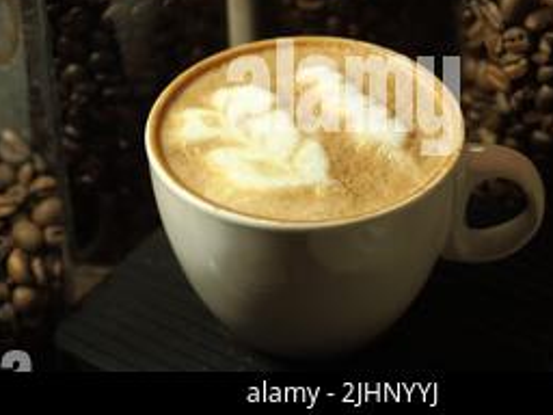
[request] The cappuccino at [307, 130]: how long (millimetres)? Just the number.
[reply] 95
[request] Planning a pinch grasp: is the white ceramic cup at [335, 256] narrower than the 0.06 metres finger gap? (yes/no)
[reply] no
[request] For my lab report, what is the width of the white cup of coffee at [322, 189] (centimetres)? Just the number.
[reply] 12.0
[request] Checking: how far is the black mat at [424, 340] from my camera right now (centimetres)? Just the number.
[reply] 73.4
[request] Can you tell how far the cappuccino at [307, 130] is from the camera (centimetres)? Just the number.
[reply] 71.9
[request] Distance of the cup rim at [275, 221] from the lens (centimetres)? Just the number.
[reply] 67.6
